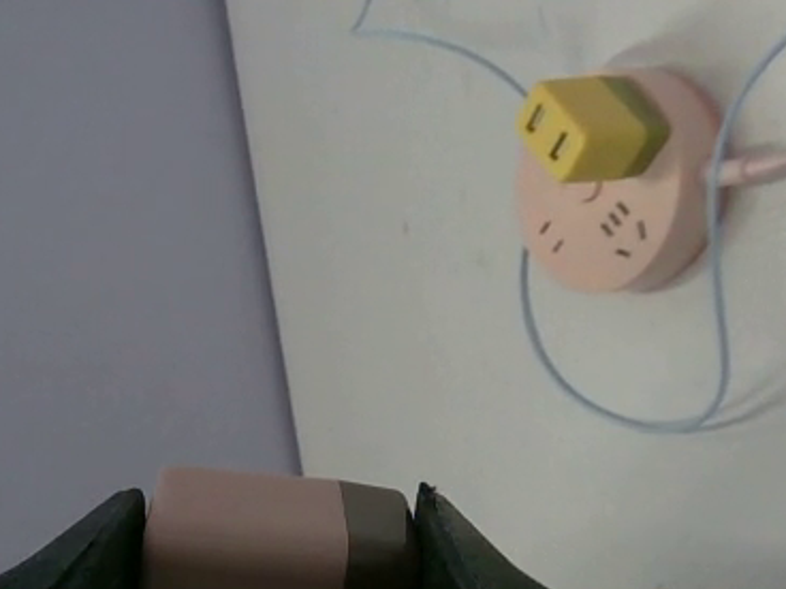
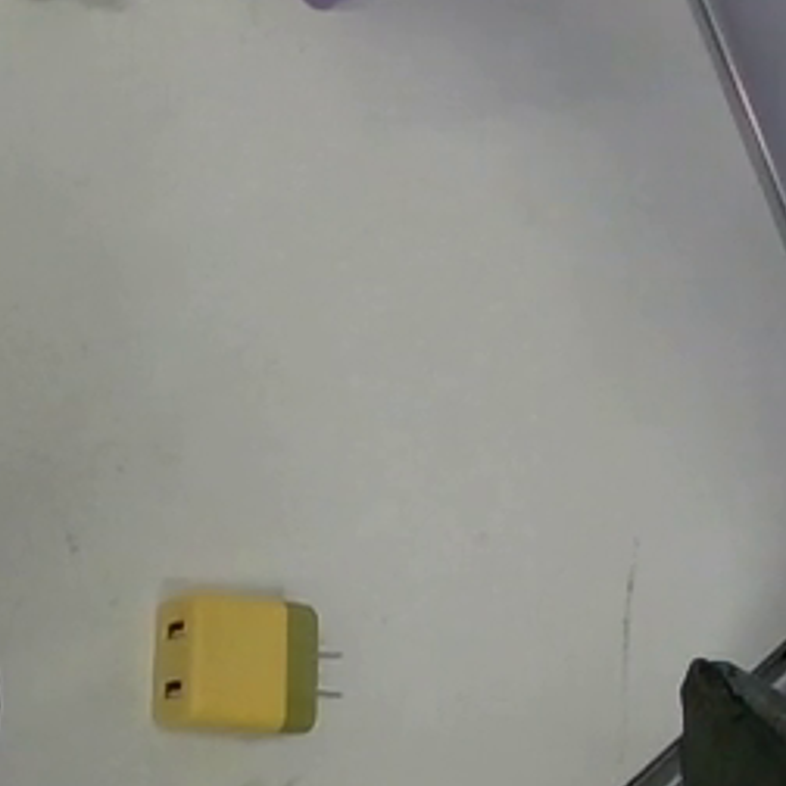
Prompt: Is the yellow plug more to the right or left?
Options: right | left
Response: left

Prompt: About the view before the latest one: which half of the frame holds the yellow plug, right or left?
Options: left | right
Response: right

